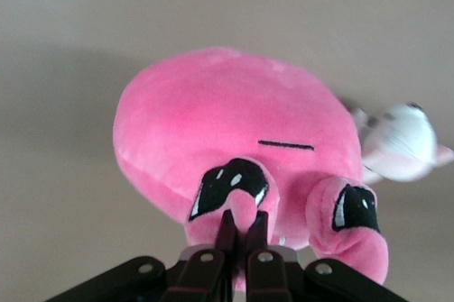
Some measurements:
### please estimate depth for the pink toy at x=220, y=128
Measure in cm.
I'd estimate 19 centimeters.

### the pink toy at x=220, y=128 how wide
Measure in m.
I'd say 0.15 meters.

